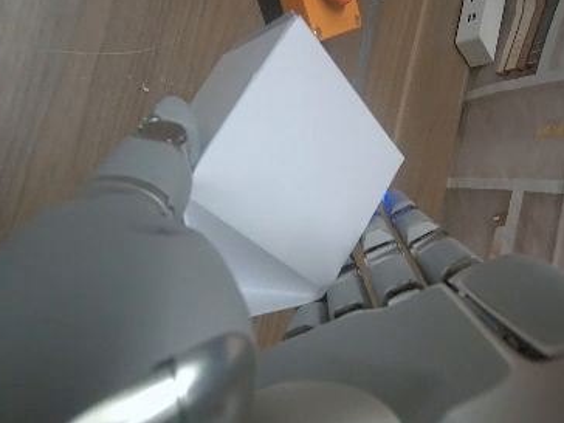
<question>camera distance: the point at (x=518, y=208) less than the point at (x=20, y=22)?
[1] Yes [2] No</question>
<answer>2</answer>
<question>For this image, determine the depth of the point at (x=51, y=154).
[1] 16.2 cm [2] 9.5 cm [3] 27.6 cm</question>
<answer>3</answer>
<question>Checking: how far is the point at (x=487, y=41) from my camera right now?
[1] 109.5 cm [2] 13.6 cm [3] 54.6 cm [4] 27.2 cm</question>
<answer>3</answer>
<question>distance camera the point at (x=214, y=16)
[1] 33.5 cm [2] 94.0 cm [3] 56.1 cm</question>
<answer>1</answer>
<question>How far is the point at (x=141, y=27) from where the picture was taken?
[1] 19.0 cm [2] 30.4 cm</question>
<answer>2</answer>
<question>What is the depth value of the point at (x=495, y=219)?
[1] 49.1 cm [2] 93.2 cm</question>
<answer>1</answer>
